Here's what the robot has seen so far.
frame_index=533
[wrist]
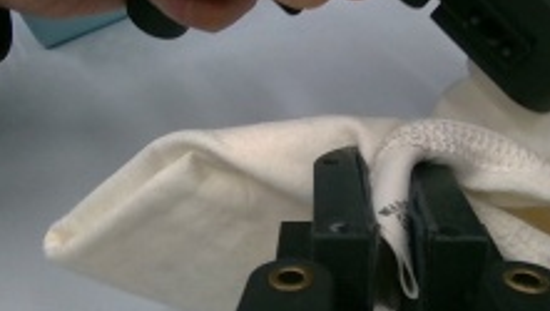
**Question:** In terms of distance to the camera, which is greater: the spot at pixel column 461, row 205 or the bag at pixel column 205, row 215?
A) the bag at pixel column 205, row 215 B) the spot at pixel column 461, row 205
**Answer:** A

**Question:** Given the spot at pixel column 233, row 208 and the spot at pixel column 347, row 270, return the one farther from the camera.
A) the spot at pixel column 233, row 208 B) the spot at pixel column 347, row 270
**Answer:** A

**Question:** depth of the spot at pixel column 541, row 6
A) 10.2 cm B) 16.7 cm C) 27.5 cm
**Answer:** A

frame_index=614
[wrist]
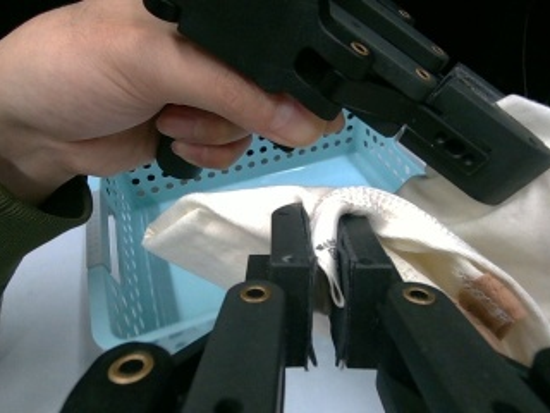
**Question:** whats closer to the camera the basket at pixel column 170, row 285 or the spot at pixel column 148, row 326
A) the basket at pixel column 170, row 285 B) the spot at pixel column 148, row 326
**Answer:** B

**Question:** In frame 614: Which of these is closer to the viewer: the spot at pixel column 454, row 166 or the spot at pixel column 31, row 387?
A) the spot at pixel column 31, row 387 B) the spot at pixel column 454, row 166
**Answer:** B

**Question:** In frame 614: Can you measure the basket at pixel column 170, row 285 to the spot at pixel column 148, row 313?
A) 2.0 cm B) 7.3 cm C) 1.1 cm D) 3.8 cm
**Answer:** D

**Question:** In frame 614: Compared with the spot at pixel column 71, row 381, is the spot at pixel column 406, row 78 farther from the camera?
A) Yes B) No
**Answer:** B

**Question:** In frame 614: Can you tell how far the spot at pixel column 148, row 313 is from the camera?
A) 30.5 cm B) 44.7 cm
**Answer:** A

